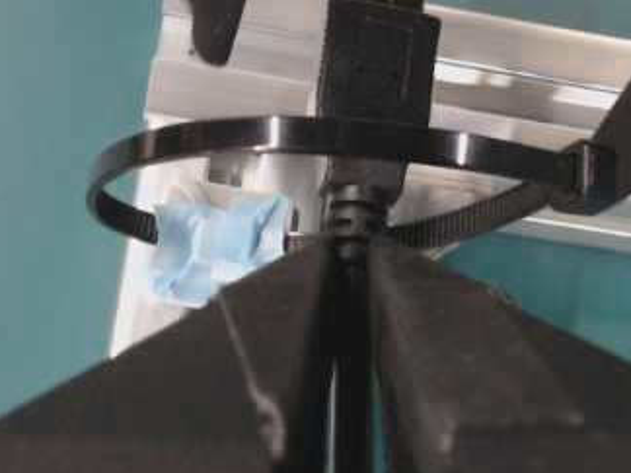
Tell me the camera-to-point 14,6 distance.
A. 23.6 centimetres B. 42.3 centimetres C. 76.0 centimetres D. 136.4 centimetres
A.
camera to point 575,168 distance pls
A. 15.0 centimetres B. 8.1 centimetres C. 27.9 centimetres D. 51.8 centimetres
A.
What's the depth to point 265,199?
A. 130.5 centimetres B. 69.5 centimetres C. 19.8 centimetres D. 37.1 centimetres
C.
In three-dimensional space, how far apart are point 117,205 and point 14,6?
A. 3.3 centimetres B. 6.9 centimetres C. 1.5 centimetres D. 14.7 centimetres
B.
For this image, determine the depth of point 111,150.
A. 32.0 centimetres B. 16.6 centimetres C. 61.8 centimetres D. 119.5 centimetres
B.
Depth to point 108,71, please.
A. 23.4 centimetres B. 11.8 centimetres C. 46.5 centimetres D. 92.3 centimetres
A.
